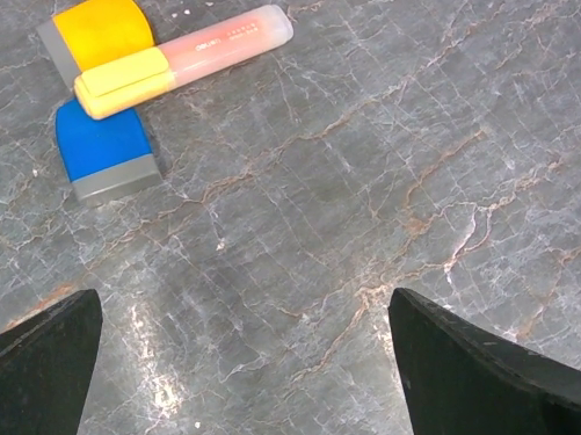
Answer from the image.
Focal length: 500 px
Query: How far laterally do the gripper fingers have to travel to be aligned with the yellow block at (104, 30) (centimeters)? Roughly is fine. Digits only. Count right as positive.
Result: -7
Query: Tell me how much farther the gripper must advance to line up with the yellow block at (104, 30). (Unit: centimeters) Roughly is fine. Digits only.
Result: 16
Query: How far must the end effector move forward until its tips are level with the blue eraser (centimeters)? Roughly is fine. Digits only.
Result: 11
Query: Left or right: where is the pink highlighter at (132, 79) relative to the jaws?
Result: left
Query: Sideways move to line up with the blue eraser, please. (Unit: centimeters) Roughly is fine. Digits only. Count right as positive.
Result: -7
Query: Report the depth value at the pink highlighter. (Unit: centimeters) Roughly is fine. Digits only.
Result: 24
